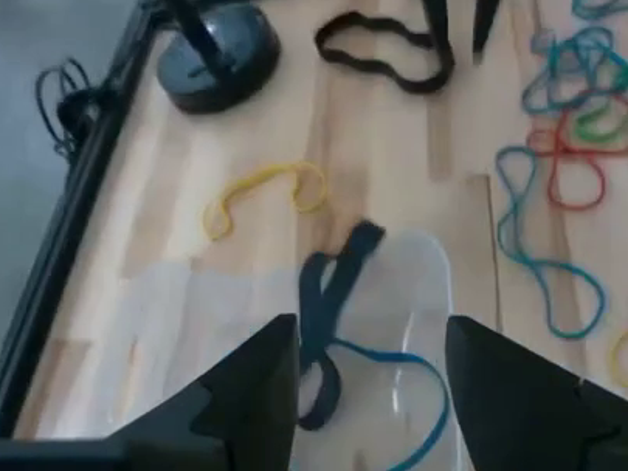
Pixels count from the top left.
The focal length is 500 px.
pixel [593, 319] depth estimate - 11.1 in
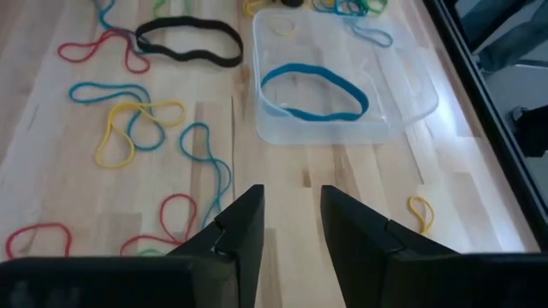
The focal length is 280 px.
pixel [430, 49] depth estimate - 18.2 in
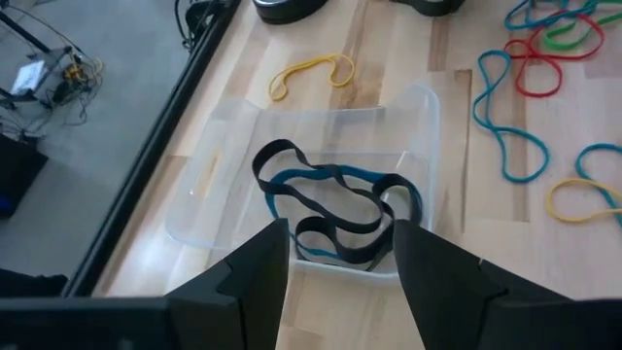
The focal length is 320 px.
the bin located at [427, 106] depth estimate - 12.1 in
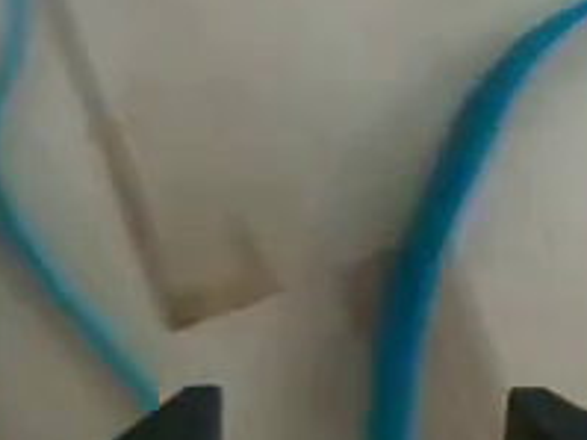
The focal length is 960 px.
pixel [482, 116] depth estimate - 5.7 in
